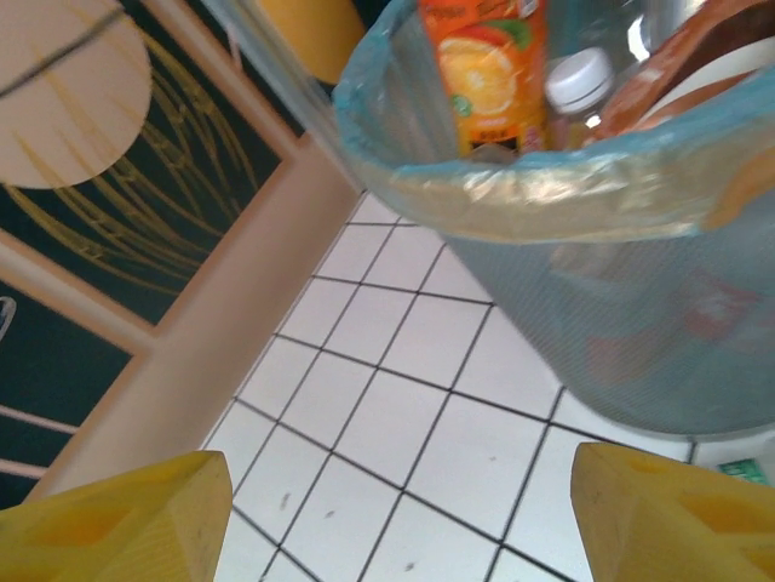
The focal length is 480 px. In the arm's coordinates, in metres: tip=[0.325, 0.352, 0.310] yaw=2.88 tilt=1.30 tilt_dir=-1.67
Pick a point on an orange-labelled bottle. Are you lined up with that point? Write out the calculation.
Orange-labelled bottle: at (486, 73)
Going straight down, the gripper lands: below the image
Gap right in the image ~ 0.042 m
Gap up in the image ~ 0.214 m
Image right, in the arm's axes = (cos(yaw), sin(yaw)) = (cos(2.88), sin(2.88)) = (-0.966, 0.259)
Image up, in the arm's axes = (-sin(yaw), cos(yaw)) = (-0.259, -0.966)
Move = gap right * image right + gap up * image up = 0.042 * (-0.966, 0.259) + 0.214 * (-0.259, -0.966) = (-0.096, -0.196) m
New position = tip + move = (0.325, 0.352) + (-0.096, -0.196) = (0.229, 0.156) m
Length of the move = sqrt((-0.096)**2 + (-0.196)**2) = 0.218 m
Lined up (within 0.02 m)? 0.218 >= 0.02, so no
